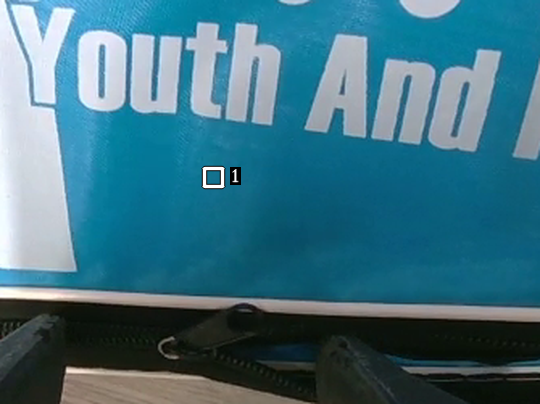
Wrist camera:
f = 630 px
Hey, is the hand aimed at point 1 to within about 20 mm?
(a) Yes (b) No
b
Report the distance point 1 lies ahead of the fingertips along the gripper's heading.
12 mm
